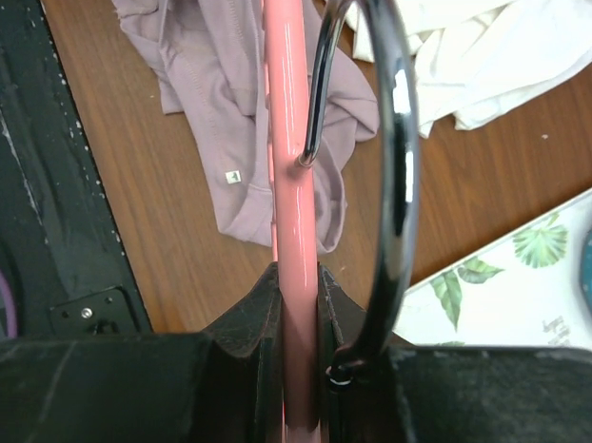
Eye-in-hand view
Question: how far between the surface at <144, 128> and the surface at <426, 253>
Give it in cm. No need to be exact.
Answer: 32

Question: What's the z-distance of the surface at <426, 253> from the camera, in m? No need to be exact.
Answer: 0.41

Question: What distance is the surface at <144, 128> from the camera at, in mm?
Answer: 370

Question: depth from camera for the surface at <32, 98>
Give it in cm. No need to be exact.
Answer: 35

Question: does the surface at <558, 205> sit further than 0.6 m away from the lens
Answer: No.

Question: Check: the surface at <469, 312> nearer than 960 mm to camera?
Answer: Yes.

